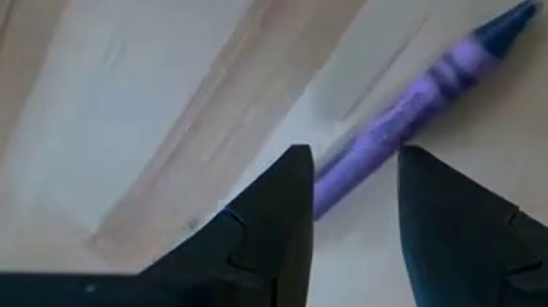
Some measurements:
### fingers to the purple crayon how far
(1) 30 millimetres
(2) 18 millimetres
(1)

